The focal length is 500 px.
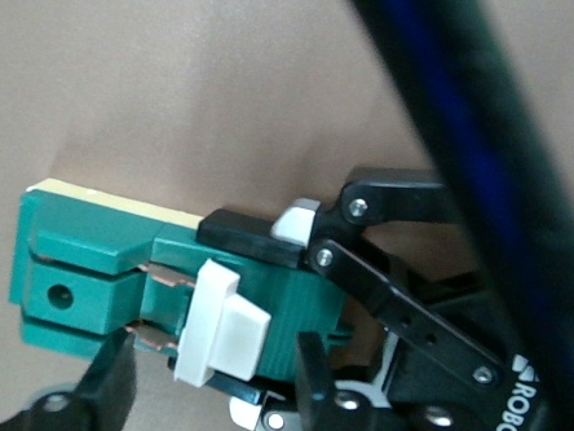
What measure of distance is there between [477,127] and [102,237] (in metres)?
0.121

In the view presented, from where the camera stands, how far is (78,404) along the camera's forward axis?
0.386 ft

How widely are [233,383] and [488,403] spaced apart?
0.077 meters

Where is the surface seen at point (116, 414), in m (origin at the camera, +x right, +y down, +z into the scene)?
(-0.048, 0.056, 0.142)

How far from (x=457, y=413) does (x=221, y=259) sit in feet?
0.268

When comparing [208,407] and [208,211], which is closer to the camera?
[208,211]

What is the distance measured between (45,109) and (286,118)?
0.299 feet

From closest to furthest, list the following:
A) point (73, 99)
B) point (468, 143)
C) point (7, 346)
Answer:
point (468, 143) → point (73, 99) → point (7, 346)

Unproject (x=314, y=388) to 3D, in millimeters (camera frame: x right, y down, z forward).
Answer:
(7, 43, 128)

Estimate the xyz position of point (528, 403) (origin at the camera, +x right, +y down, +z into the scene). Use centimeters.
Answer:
(6.5, 5.1, 14.5)

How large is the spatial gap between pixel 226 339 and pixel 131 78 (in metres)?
0.098

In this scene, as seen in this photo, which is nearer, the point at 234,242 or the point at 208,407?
the point at 234,242

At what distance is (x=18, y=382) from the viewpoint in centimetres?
21.5

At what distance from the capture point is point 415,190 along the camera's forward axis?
14.9cm

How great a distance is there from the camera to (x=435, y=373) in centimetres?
15.0

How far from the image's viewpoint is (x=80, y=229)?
15.5 cm

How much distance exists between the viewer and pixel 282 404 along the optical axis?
0.563ft

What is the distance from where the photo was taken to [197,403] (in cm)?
21.5

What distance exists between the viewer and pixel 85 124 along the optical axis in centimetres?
18.2

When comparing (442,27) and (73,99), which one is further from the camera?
(73,99)

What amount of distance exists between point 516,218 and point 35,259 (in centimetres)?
14.6

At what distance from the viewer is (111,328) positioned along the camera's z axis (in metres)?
0.158

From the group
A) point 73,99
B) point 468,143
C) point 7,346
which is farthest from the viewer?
point 7,346
